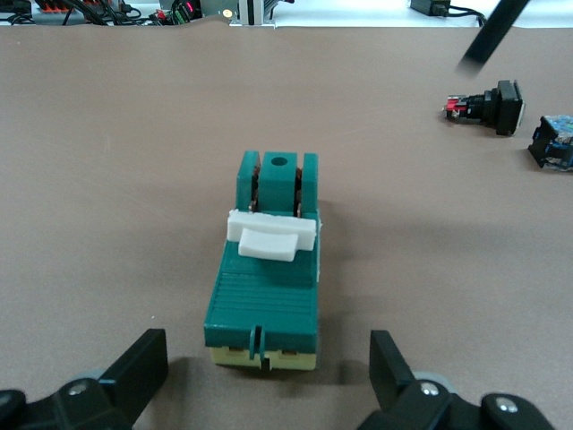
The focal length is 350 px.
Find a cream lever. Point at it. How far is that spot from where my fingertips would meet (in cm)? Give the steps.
Where the fingertips would meet: at (267, 350), depth ~ 16.4 cm
Cream lever: at (269, 235), depth ~ 14.6 cm
Ahead = object depth - fingertip depth = 14.6 - 16.4 = -1.8 cm
Right of the fingertips ~ 0.2 cm
Down from the fingertips ~ -5.5 cm
Straight-line distance = sqrt(ahead**2 + right**2 + down**2) = sqrt((-1.8)**2 + 0.2**2 + (-5.5)**2) = 5.8 cm
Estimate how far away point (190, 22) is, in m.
0.636
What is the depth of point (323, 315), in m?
0.167
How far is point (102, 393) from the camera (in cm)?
10.4
